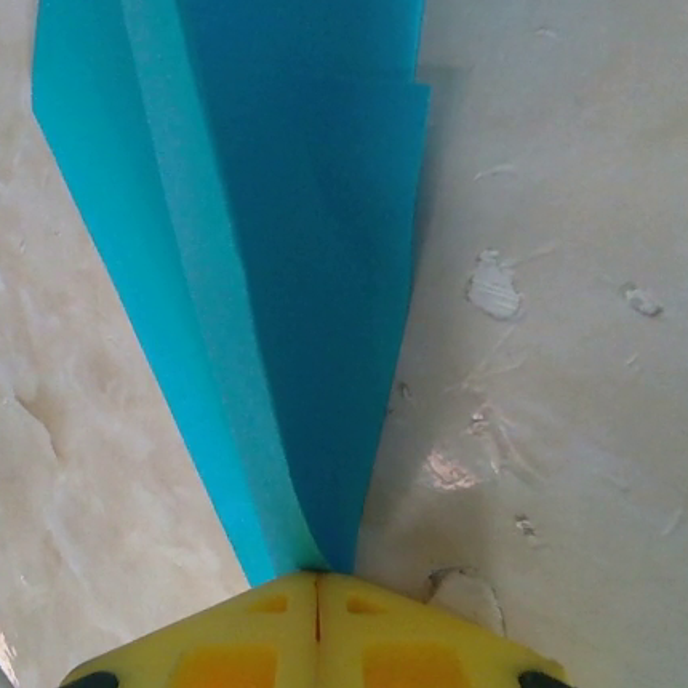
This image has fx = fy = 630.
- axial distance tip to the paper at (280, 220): 12 millimeters
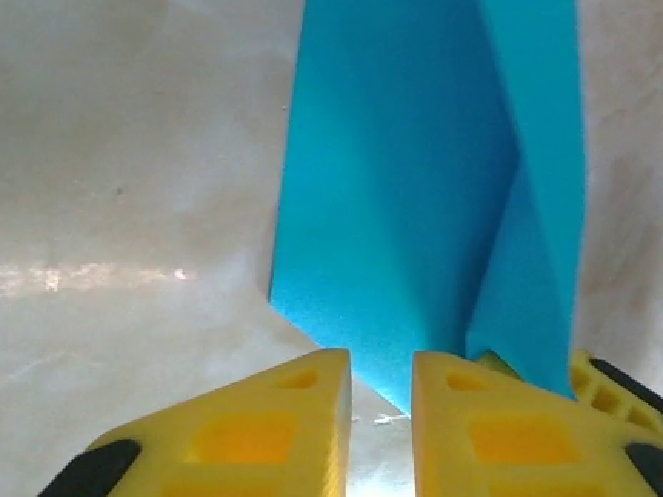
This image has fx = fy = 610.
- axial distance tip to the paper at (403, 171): 81 millimeters
